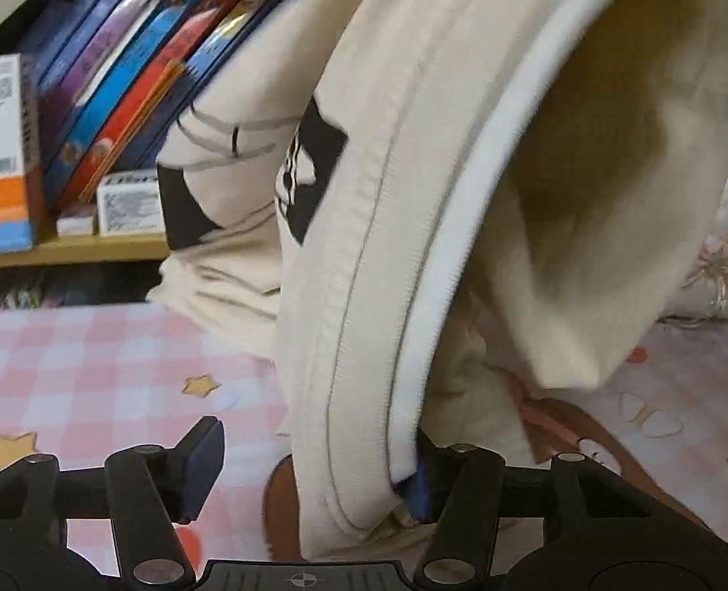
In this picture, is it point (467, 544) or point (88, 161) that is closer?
point (467, 544)

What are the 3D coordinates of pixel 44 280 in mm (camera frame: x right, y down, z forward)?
(-252, -13, 336)

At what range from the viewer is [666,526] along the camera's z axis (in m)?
0.065

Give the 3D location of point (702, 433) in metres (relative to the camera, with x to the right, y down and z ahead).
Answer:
(0.208, 0.080, 0.241)

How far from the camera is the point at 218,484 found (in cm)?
18.2

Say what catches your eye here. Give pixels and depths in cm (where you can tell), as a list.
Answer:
- cream T-shirt (438, 148)
- bookshelf (52, 248): 29.6 cm

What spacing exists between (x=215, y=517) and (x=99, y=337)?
0.502ft

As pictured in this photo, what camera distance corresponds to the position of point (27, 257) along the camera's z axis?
29.1 centimetres

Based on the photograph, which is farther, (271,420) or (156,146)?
(156,146)

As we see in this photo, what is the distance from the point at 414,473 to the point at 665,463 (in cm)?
19.4

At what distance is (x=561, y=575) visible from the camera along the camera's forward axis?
0.188 ft

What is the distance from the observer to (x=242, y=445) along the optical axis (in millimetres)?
205

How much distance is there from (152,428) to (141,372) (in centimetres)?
4.7

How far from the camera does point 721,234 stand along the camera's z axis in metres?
0.363

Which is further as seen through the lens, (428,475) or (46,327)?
(46,327)

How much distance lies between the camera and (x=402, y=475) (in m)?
0.103

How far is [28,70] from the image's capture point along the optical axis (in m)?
0.256

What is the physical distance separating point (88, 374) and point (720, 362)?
44.5cm
